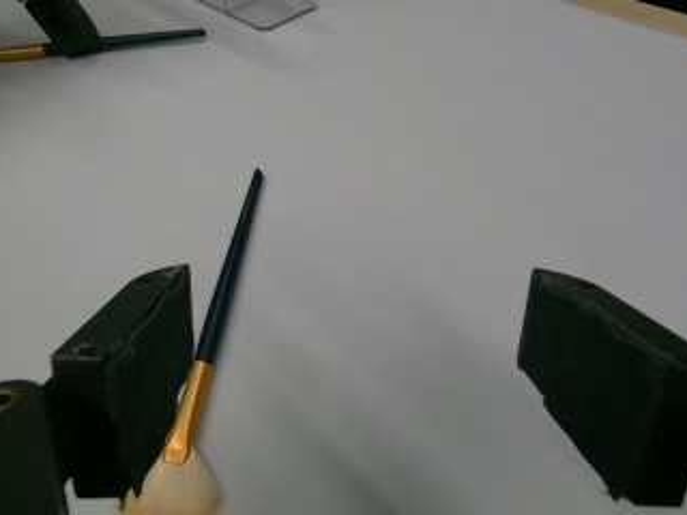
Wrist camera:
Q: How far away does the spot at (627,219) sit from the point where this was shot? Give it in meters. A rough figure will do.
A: 0.22 meters or so.
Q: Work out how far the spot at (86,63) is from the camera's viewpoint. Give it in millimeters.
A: Somewhere near 305 millimeters.
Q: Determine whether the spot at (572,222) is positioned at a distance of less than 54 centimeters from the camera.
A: yes
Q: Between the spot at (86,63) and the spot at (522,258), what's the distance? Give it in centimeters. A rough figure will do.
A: Best guess: 30 centimeters.
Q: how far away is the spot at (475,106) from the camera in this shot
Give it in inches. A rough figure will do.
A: 11 inches or so.
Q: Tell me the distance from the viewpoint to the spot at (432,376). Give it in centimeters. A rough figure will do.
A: It's roughly 17 centimeters from the lens.
